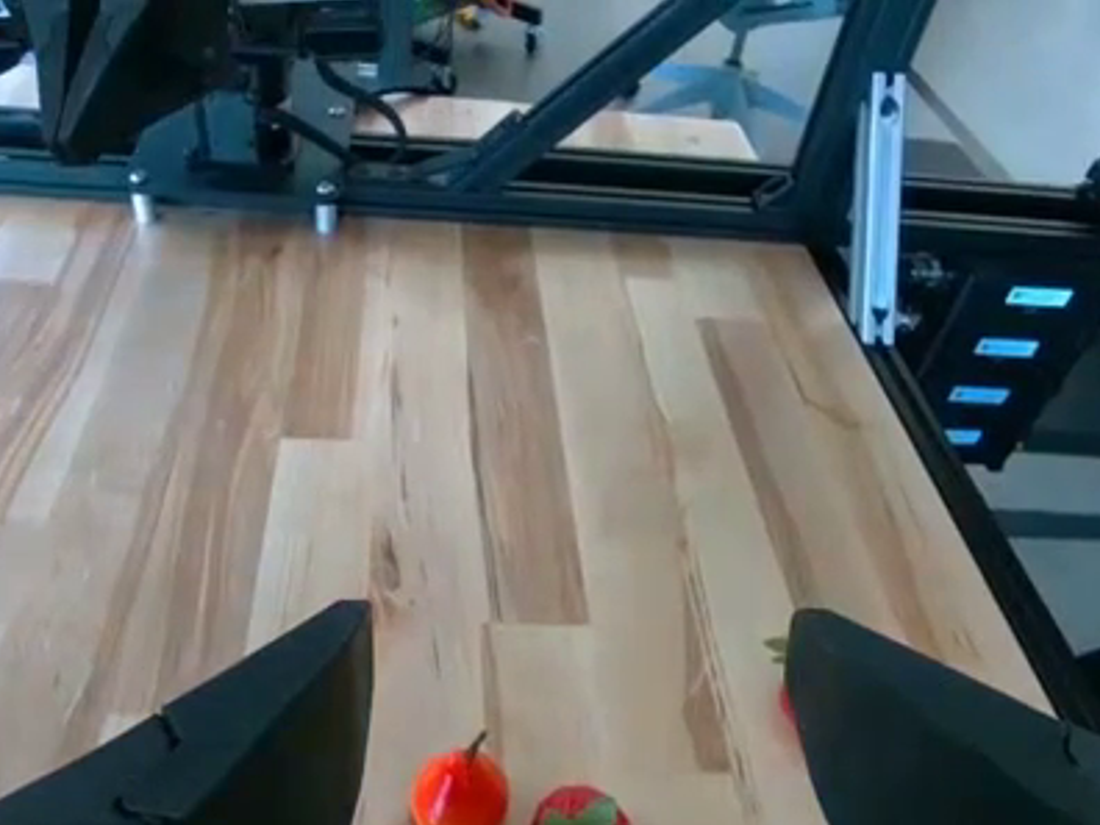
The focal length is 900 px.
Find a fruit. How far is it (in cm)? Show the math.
Location: (454, 801)
Opposite edges: (415, 820), (506, 778)
Size in the image = sqrt((506 - 415)^2 + (820 - 778)^2) = 100 px
Real size: about 3.2 cm
Depth = focal length * real size / size in the image = 900 * 3.2 / 100 = 28.8 cm
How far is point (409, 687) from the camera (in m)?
0.343
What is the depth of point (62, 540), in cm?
37.5
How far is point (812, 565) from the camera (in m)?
0.410
